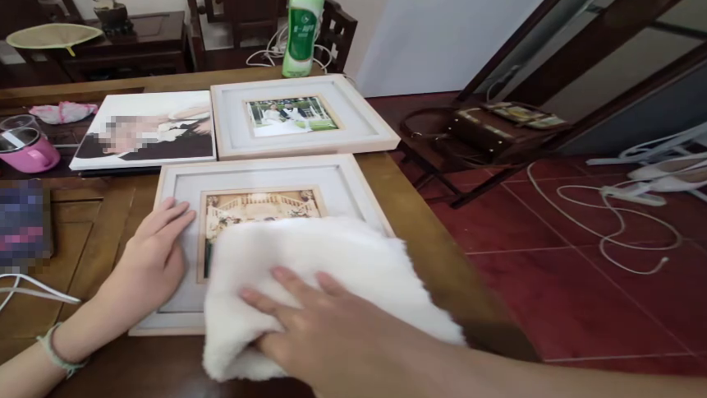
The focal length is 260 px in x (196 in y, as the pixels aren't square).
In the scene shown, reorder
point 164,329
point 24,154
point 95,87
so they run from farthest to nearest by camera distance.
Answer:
1. point 95,87
2. point 24,154
3. point 164,329

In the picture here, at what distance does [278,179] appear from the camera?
1.089 feet

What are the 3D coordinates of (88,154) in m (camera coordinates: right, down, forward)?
(-0.345, -0.085, 0.254)

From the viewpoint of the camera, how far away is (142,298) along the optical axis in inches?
6.59

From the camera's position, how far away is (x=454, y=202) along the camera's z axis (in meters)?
1.474

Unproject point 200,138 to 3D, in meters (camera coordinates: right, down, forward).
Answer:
(-0.211, -0.122, 0.341)

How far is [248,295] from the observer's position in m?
0.210

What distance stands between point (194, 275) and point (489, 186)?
4.566 ft

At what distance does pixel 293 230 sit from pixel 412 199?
0.195m

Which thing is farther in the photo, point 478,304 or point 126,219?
point 478,304

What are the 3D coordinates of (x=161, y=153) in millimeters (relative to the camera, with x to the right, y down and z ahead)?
(-247, -84, 296)

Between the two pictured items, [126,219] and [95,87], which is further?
[95,87]

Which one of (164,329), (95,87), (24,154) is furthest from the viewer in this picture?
(95,87)

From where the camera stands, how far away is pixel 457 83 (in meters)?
1.872

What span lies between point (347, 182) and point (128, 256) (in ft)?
0.869

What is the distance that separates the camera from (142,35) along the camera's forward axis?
757 millimetres

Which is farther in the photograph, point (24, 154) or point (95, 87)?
point (95, 87)

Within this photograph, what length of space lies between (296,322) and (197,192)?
0.228 meters

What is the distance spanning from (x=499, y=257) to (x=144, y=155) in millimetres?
1467

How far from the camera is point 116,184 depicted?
287 millimetres

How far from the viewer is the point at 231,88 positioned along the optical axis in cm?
45.7

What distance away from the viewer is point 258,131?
1.332 feet

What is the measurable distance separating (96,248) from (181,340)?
169 millimetres
